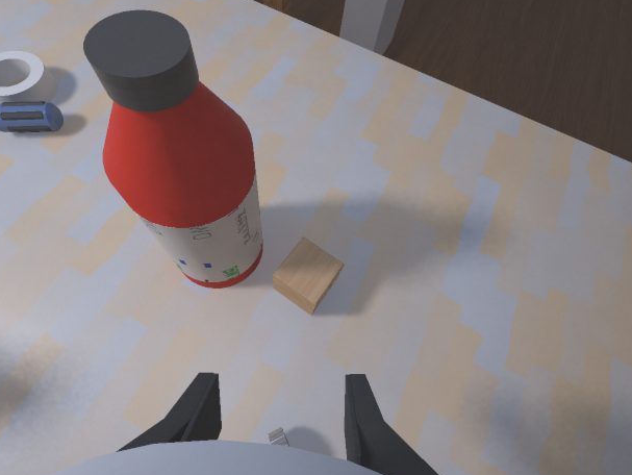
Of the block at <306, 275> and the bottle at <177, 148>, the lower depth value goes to the bottle.
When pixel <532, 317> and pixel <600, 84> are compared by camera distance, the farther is pixel <600, 84>.
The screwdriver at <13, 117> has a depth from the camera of 249mm.
